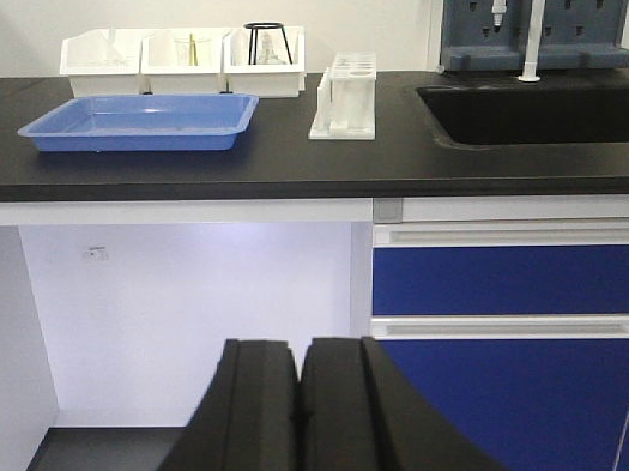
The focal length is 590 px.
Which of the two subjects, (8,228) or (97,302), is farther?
(97,302)

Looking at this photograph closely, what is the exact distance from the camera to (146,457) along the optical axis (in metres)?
1.30

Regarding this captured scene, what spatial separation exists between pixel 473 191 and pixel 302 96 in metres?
0.52

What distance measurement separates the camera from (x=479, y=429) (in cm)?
92.3

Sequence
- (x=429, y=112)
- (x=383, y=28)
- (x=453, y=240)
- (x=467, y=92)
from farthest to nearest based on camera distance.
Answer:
1. (x=383, y=28)
2. (x=467, y=92)
3. (x=429, y=112)
4. (x=453, y=240)

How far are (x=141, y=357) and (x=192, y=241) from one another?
1.022 ft

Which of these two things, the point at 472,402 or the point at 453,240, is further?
the point at 472,402

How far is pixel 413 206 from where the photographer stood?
763 mm

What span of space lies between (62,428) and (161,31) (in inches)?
36.48

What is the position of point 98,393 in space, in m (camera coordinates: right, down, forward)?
(-0.486, 0.357, 1.335)

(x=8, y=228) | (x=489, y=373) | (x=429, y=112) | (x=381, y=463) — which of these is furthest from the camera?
(x=8, y=228)

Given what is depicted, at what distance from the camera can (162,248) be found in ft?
3.88

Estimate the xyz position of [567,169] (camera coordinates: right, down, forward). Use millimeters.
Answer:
(317, -83, 757)

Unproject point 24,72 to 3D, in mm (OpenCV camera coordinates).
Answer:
(-694, -391, 1402)

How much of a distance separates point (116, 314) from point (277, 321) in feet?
1.11

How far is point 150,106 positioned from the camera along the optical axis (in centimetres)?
103.7

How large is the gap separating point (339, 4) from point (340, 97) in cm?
54.6

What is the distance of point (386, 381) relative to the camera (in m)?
0.10

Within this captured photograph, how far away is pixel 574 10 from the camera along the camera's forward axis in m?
1.31

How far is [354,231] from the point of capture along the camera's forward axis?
1087mm

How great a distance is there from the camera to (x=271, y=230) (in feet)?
3.86

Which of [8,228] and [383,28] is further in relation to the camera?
[383,28]

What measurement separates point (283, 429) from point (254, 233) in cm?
109.0
